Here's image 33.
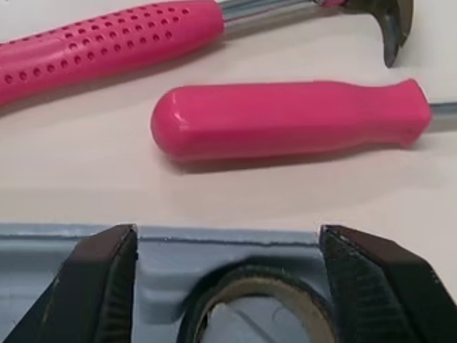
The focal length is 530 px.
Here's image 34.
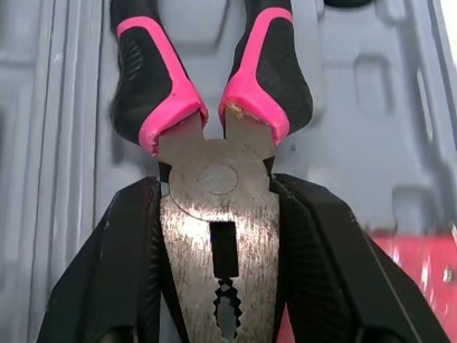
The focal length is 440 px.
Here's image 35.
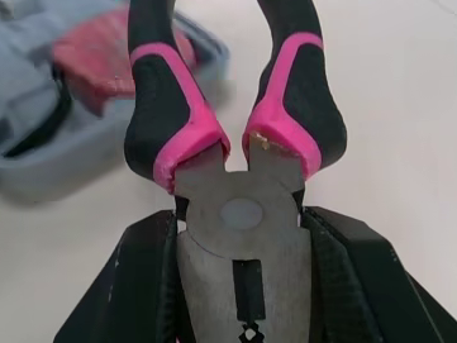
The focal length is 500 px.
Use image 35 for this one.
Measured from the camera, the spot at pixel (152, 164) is 0.106m away.
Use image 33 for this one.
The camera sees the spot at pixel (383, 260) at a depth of 0.082m.
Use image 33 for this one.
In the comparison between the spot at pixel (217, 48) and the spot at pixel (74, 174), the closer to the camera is the spot at pixel (74, 174).
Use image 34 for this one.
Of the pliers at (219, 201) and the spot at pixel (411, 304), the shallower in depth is the spot at pixel (411, 304).
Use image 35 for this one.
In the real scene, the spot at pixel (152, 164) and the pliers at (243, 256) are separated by 0.032m, point to point.
